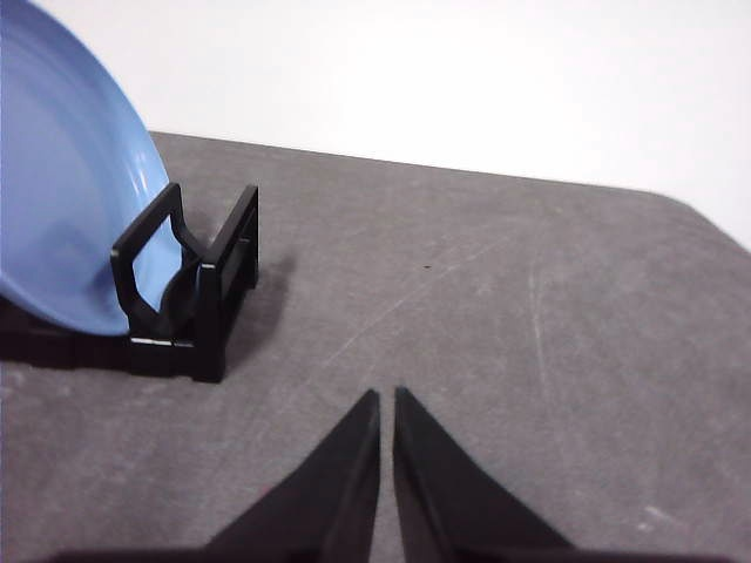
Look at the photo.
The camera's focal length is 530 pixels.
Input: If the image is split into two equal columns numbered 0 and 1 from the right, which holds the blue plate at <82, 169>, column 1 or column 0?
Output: column 1
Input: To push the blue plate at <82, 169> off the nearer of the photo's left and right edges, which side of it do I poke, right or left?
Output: right
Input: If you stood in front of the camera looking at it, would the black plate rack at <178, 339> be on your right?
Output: yes
